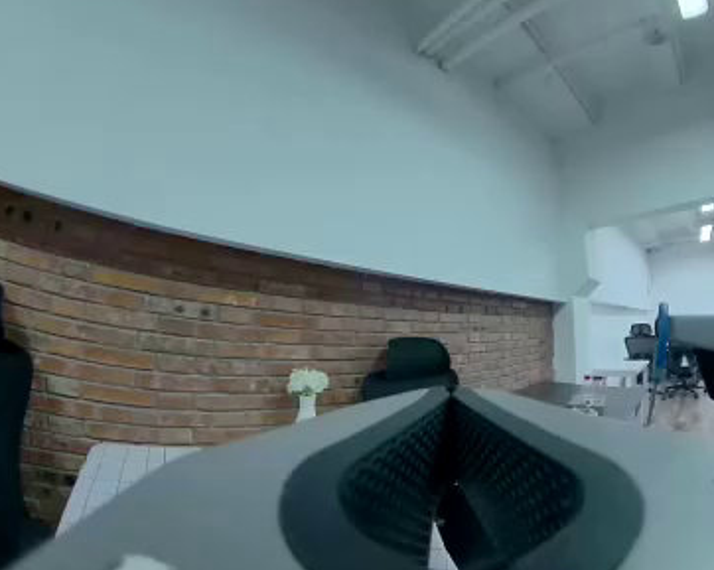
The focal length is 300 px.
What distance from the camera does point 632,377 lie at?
189.0 centimetres

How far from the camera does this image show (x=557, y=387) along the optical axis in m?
1.757

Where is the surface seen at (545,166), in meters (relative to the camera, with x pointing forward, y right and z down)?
(2.115, 1.621, -1.037)

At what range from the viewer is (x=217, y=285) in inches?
40.89

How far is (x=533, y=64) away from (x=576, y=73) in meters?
0.526

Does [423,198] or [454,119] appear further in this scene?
[454,119]

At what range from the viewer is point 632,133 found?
1.612 metres

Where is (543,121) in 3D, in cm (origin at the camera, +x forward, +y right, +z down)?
(209.4, 164.8, -150.9)

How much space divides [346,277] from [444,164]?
0.803 meters

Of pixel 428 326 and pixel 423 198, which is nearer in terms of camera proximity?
pixel 423 198

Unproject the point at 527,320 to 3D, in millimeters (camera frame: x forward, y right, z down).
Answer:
(1949, 1225, 298)

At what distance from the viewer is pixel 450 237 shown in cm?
142.0

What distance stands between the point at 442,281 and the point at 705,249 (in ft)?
20.935

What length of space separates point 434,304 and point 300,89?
1.175 metres

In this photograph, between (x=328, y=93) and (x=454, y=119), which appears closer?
(x=328, y=93)

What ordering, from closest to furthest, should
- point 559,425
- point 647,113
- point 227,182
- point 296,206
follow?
point 559,425 < point 227,182 < point 296,206 < point 647,113

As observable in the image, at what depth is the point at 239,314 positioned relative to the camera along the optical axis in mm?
1067

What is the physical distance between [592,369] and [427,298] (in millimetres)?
1915

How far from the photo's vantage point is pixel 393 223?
1.253 metres

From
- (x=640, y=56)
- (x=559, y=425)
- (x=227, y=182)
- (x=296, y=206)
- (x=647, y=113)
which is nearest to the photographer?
(x=559, y=425)

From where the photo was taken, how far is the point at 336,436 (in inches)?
3.35

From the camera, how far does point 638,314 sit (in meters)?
3.778

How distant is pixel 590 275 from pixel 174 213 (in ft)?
8.714
